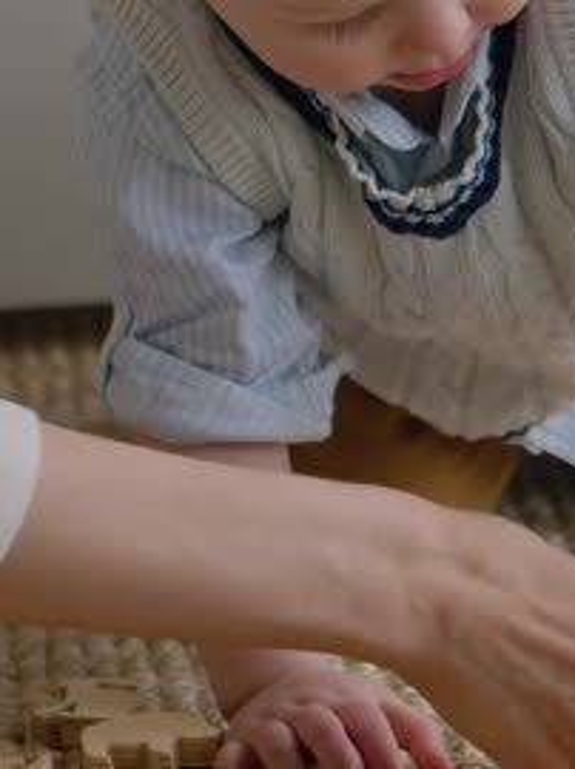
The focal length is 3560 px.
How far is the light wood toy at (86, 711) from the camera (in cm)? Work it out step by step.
Edges: (33, 739), (128, 679)
Actual size ≈ 4.7 cm
Size in pixels = sqrt((128 - 33)^2 + (739 - 679)^2) = 112 px
Depth = focal length * actual size / size in pixels = 3560 * 4.7 / 112 = 149.4 cm
